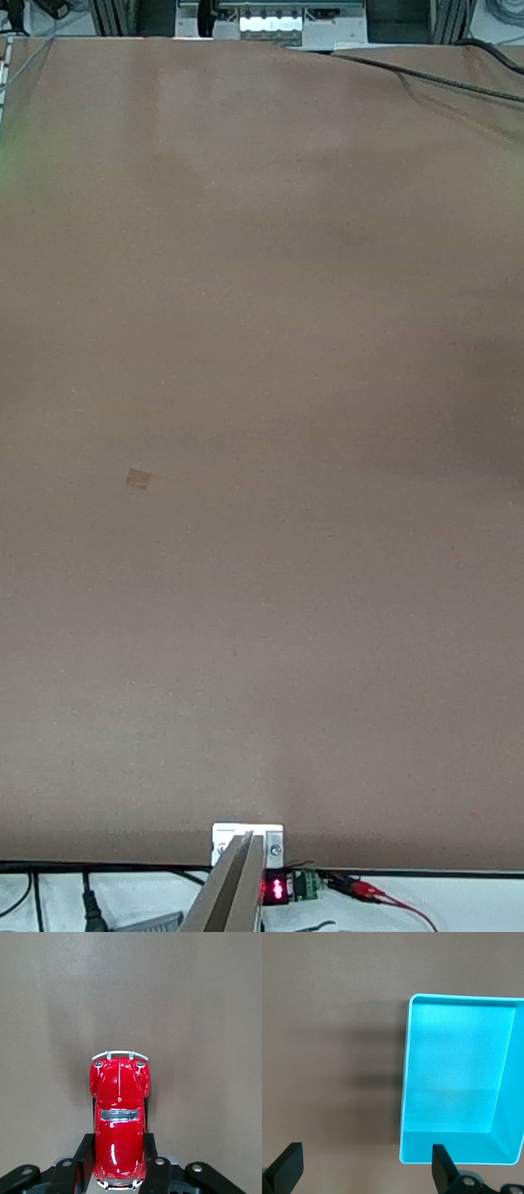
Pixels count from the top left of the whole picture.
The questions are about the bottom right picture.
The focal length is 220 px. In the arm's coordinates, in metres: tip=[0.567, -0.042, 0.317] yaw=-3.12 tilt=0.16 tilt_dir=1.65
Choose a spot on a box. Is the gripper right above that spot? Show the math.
Box: at (519, 1074)
Spot straight below the gripper: (376, 1056)
Offset right in the image ≈ 0.284 m
Offset up in the image ≈ -0.029 m
Image right, in the arm's axes = (cos(yaw), sin(yaw)) = (cos(-3.12), sin(-3.12)) = (-1.000, -0.022)
Image up, in the arm's axes = (-sin(yaw), cos(yaw)) = (0.022, -1.000)
Move = offset right × image right + offset up × image up = 0.284 × (-1.000, -0.022) + (-0.029) × (0.022, -1.000) = (-0.285, 0.023) m
Goal = tip + move = (0.567, -0.042) + (-0.285, 0.023) = (0.282, -0.019) m
Distance to move = √((-0.285)² + 0.023²) = 0.286 m
Lined up (within 0.02 m)? 0.286 ≥ 0.02, so no
